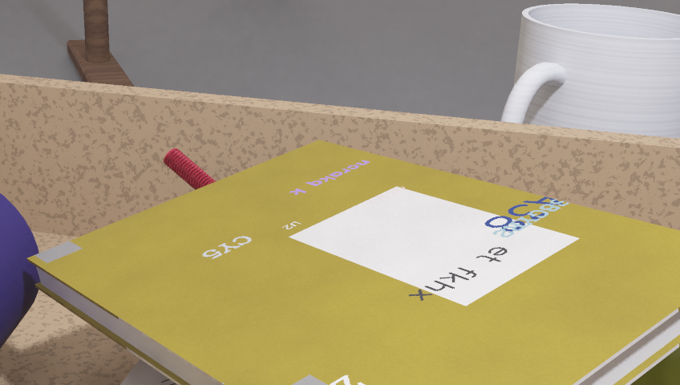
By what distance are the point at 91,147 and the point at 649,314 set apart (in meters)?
0.289

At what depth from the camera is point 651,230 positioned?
256 millimetres

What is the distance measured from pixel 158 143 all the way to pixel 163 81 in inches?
12.89

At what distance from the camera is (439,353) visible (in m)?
0.215

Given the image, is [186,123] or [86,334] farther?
[186,123]

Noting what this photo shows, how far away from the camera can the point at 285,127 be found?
1.360 ft

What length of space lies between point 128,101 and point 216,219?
0.135 meters

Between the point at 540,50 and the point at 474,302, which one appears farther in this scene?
the point at 540,50

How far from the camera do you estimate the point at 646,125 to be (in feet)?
1.411

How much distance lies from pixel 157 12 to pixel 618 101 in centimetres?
68.5

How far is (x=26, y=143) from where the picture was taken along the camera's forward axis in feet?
1.445

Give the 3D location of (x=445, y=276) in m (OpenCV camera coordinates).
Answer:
(0.028, 0.022, 0.249)

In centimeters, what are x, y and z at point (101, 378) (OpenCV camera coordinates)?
(-8.5, 6.6, 33.8)

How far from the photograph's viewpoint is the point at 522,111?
417mm

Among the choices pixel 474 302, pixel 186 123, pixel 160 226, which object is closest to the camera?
pixel 474 302

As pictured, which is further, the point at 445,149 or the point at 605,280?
the point at 445,149

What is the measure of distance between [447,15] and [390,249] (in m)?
0.844

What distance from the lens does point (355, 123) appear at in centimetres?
40.8

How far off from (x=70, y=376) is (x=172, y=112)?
132 millimetres

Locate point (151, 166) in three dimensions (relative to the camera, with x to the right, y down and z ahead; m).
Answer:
(-0.085, -0.012, 0.433)

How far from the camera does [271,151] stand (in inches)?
16.52

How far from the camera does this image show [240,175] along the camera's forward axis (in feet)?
1.134

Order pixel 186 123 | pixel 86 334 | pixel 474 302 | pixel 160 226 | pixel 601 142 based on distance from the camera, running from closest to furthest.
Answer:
pixel 474 302 < pixel 160 226 < pixel 86 334 < pixel 601 142 < pixel 186 123
